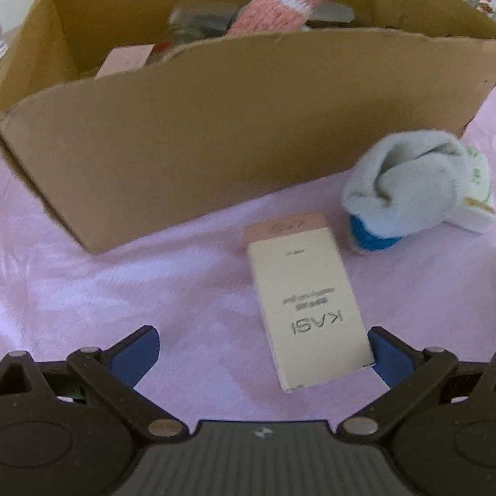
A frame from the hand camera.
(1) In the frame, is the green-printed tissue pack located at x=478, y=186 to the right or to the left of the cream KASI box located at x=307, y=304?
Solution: Right.
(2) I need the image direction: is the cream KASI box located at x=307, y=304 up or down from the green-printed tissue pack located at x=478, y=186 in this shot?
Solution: Down.
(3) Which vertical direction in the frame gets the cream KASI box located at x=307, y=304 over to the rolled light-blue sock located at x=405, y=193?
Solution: Up.
